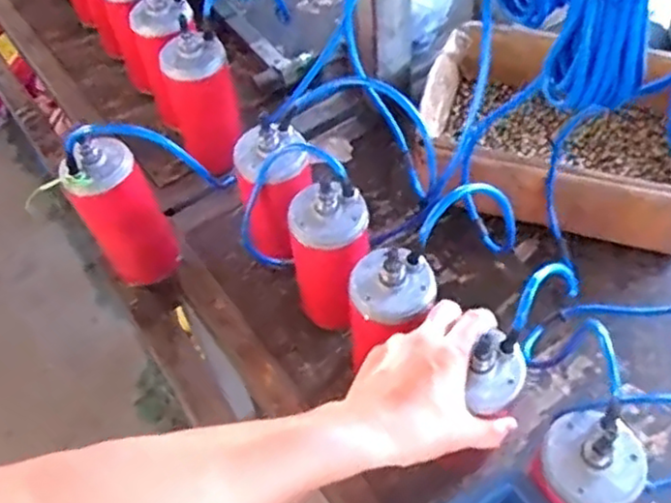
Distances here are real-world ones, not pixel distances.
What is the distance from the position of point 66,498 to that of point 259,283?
438 mm

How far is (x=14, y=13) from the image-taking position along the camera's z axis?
101.7cm

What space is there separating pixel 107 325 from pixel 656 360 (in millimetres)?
1328

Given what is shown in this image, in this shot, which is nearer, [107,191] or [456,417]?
[456,417]

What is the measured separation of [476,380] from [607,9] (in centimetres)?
28.2

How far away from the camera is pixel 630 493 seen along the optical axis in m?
0.493

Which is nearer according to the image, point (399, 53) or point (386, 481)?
point (386, 481)

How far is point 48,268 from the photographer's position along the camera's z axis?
65.92 inches

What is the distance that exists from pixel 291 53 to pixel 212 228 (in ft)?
1.152

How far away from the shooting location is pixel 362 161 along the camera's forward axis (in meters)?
0.926

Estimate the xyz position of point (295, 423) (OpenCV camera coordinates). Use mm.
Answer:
(-28, 121, 495)

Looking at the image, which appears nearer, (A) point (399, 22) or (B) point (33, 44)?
(A) point (399, 22)

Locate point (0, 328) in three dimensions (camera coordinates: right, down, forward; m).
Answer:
(-0.797, 0.183, 1.673)

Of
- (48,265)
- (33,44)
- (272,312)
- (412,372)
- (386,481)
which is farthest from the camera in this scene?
(48,265)

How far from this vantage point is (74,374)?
5.658ft

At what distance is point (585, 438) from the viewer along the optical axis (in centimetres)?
51.6

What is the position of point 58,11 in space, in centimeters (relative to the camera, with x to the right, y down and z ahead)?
(-43.0, -37.3, 109.1)

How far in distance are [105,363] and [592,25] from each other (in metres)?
1.523

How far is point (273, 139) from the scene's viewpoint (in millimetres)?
690

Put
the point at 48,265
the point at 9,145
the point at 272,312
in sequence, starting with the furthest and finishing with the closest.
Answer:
1. the point at 9,145
2. the point at 48,265
3. the point at 272,312

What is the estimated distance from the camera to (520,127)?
90.8 centimetres

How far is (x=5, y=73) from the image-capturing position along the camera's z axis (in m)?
1.187

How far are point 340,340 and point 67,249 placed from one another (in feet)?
3.680
